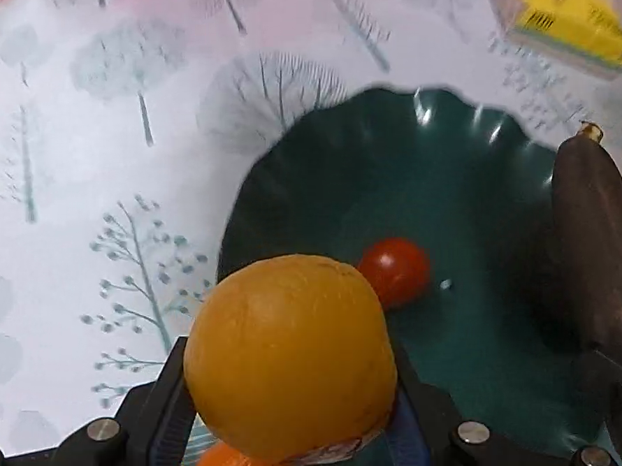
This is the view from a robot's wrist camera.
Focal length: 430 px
Q: If the tomato at (395, 267) is ranked as more distant from the camera than the large orange at (290, 374), is that ranking wrong or correct?
A: correct
Q: In the camera image, is it false that the large orange at (290, 374) isn't on the tomato at (395, 267)'s left?
A: yes
Q: If this scene were split into depth-ordered layers for compositing, would the layer for the large orange at (290, 374) sit below the layer for the tomato at (395, 267)?
A: no
Q: From the camera's view, which side of the large orange at (290, 374) should I push, left or right, to slide it away from the tomato at (395, 267)?
A: right
Q: Turn the image upside down: which of the tomato at (395, 267) or the large orange at (290, 374) would now appear lower?
A: the tomato
